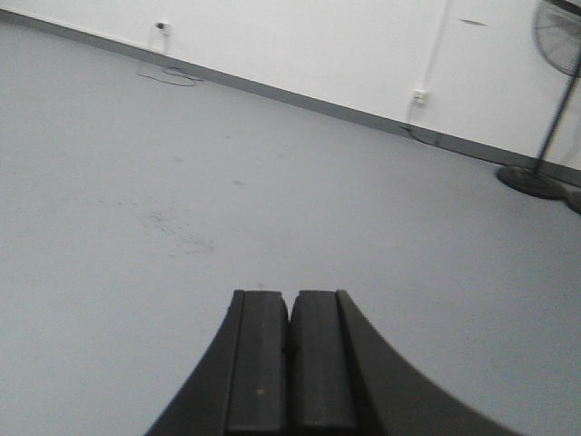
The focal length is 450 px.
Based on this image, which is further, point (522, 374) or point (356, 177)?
point (356, 177)

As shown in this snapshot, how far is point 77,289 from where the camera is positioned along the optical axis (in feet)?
4.444

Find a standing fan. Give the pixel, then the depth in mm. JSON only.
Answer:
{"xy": [562, 110], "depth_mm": 2626}

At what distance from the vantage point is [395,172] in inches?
102.46

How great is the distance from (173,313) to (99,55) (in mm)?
3110

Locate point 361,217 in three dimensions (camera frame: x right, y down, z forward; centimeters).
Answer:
(33.0, 6.8, 205.3)

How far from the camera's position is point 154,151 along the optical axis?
90.65 inches

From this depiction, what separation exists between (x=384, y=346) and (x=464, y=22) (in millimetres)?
3123

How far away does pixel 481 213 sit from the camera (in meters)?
2.308

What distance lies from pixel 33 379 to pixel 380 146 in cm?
236.6

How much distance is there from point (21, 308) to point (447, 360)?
48.44 inches

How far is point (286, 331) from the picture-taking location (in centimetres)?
13.1

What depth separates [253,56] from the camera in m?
3.450

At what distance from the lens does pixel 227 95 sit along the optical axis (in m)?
3.371

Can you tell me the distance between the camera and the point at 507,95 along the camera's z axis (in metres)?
2.876

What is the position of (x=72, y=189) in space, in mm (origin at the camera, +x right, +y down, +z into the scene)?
(-885, -54, 1845)

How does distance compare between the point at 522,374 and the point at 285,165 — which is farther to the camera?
the point at 285,165

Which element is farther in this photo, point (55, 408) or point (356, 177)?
point (356, 177)
